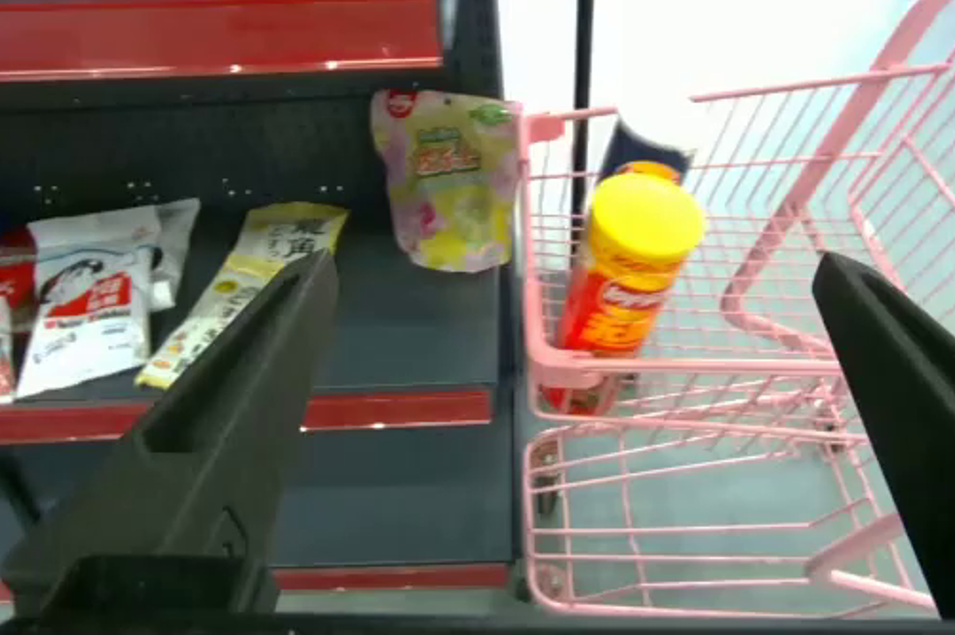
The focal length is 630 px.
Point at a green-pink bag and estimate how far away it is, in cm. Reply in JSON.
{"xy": [436, 177], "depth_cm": 69.6}
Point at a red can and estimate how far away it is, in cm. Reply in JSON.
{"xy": [621, 293], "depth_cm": 38.6}
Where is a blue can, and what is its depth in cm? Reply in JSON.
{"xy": [651, 141], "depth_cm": 44.0}
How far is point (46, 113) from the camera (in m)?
0.732
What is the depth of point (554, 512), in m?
1.036
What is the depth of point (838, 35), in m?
2.219
